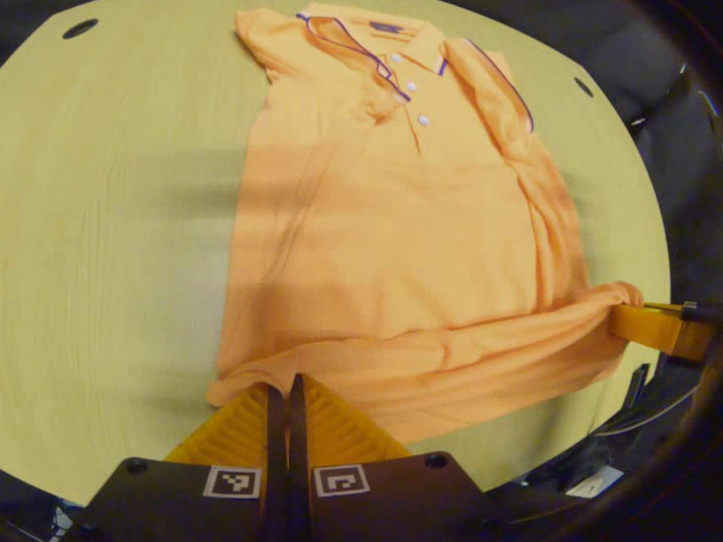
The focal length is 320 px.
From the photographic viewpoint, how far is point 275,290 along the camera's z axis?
18.8 centimetres

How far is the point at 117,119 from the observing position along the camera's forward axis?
0.560ft

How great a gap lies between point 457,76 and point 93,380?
18.69 inches

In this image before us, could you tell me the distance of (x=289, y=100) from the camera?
214mm

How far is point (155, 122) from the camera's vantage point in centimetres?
18.2

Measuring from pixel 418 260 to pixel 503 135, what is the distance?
0.176 m

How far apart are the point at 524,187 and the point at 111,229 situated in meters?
0.355

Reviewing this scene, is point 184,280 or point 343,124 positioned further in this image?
point 343,124

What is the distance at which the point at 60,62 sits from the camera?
0.470 ft

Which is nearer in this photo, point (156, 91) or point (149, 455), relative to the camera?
point (149, 455)

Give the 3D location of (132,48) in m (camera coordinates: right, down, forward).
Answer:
(-0.219, -0.270, 0.176)

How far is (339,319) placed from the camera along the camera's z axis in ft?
0.634

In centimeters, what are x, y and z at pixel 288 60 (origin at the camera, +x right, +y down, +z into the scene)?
(-5.1, -21.2, 21.3)

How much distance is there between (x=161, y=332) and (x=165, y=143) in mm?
162

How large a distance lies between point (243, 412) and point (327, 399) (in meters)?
0.037

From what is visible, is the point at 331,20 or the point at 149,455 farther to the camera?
the point at 331,20

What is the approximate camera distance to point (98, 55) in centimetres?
16.1

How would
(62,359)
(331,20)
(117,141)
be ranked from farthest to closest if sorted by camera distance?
(331,20) → (117,141) → (62,359)

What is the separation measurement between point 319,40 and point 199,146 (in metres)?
0.182

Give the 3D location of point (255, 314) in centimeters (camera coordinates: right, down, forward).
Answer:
(-6.4, 3.2, 18.3)

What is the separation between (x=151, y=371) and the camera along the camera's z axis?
16.0 cm

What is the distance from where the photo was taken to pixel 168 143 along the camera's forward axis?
0.605ft

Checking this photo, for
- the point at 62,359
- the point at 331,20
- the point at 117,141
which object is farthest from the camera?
the point at 331,20
